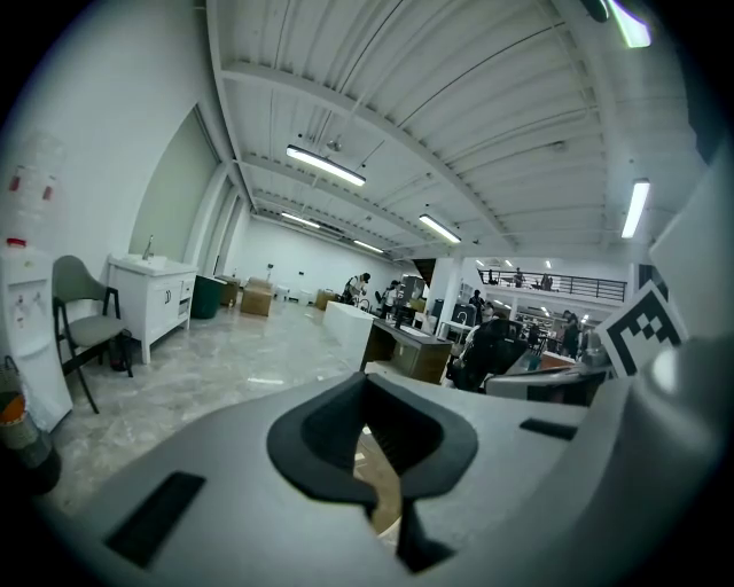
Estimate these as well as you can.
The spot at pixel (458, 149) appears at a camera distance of 1.6 m.
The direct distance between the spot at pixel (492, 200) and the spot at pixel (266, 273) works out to 5.3 m.
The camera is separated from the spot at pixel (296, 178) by 2.8 m.
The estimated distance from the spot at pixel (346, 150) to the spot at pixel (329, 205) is 2.0 m.
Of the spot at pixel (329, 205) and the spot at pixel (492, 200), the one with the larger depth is the spot at pixel (329, 205).
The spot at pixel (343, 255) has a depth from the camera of 4.7 m.
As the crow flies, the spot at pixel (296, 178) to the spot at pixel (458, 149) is 2.7 m.
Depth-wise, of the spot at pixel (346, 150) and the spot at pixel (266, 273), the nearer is the spot at pixel (346, 150).
